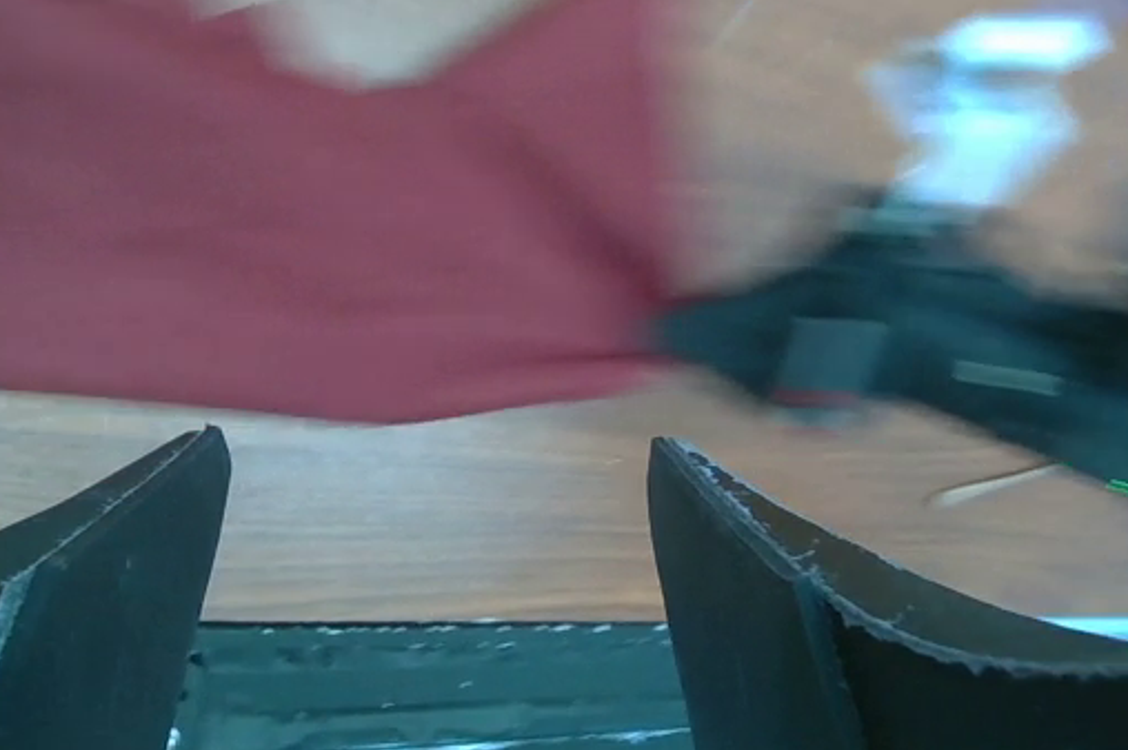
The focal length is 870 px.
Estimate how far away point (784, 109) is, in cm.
48.5
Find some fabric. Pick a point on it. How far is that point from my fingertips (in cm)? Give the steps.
Where the fingertips would meet: pixel (435, 452), depth ~ 14.8 cm
Fabric: pixel (81, 185), depth ~ 33.7 cm
Forward = object depth - fingertip depth = 33.7 - 14.8 = 18.9 cm
Right of the fingertips ~ -14.9 cm
Down from the fingertips ~ -7.3 cm
Distance = sqrt(forward**2 + right**2 + down**2) = sqrt(18.9**2 + (-14.9)**2 + (-7.3)**2) = 25.1 cm
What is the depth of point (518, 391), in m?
0.434
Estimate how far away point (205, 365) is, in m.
0.369
